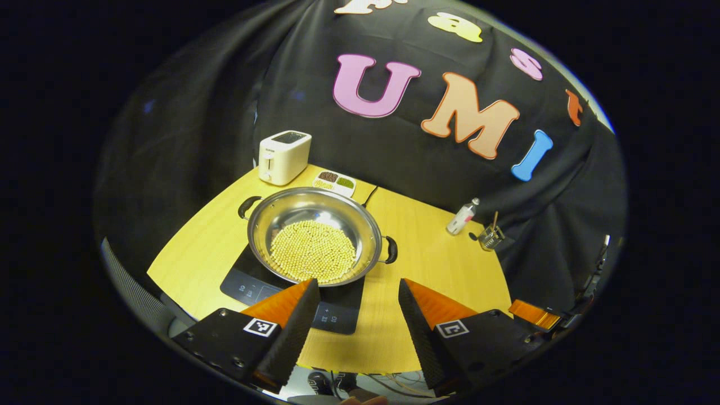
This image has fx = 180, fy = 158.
| range to the black induction cooktop at pixel (338, 312) | 27.4 cm |
| the white toaster at pixel (284, 157) range from camera | 50.9 cm |
| nearer the camera, the shiny pot at pixel (315, 242) or point (407, 148) | the shiny pot at pixel (315, 242) |
| measured distance the black induction cooktop at pixel (338, 312) to the white toaster at pixel (284, 157) | 50.0 cm |
| point (361, 293) depth value | 32.1 cm |
| estimated depth of point (427, 154) | 62.3 cm |
| camera range to point (322, 161) | 74.7 cm |
| depth reading for point (215, 240) | 32.7 cm |
